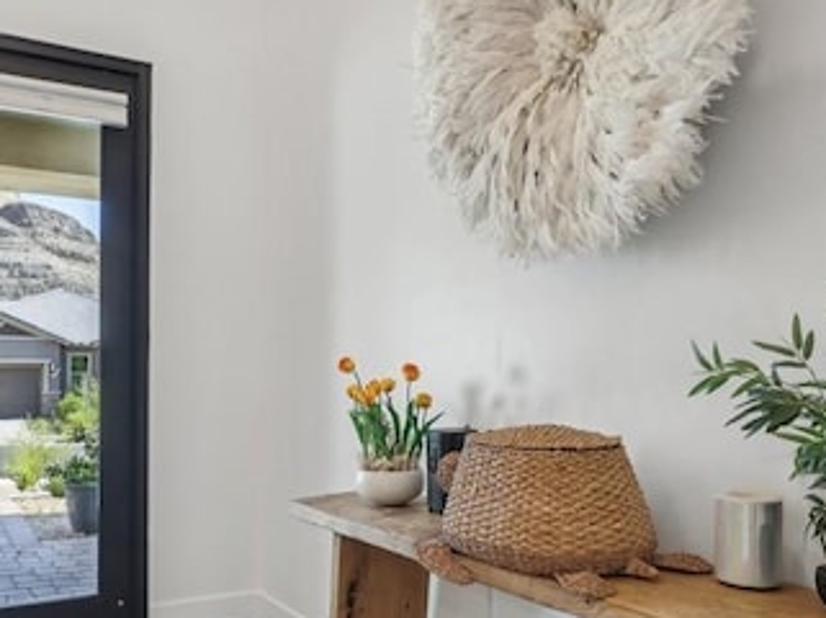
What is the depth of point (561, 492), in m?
1.33
